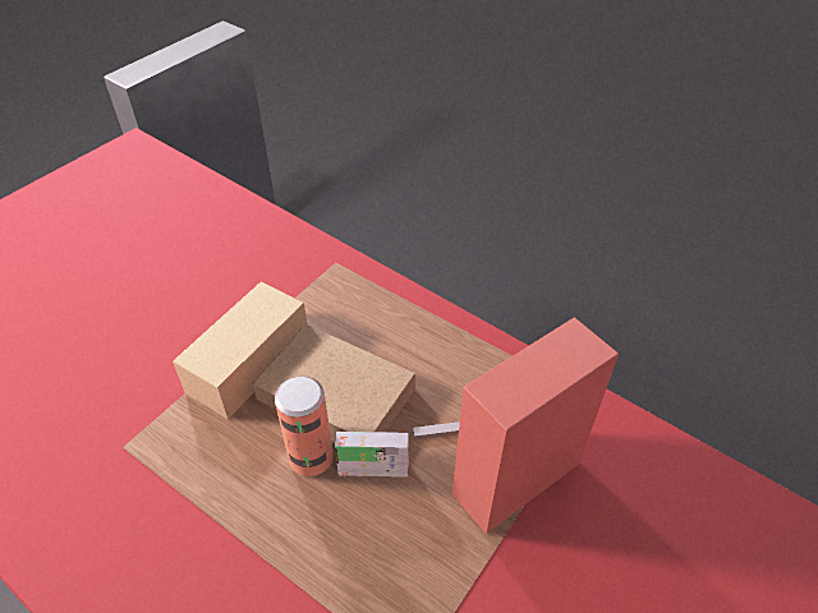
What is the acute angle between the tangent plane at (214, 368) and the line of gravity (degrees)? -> 90
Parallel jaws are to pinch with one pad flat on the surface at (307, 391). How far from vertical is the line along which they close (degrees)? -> 0
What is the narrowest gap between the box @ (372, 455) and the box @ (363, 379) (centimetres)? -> 0.6
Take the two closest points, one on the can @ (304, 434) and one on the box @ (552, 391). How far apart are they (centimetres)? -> 14.8
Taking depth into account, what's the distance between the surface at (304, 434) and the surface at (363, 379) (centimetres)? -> 14.4
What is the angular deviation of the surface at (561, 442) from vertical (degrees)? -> 0
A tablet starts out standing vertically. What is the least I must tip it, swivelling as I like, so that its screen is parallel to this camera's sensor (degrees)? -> 47
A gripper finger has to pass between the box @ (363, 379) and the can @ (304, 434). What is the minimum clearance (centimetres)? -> 0.9
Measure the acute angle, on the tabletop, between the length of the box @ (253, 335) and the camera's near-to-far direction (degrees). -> 32
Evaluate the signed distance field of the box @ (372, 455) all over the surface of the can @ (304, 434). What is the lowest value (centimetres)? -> 0.8
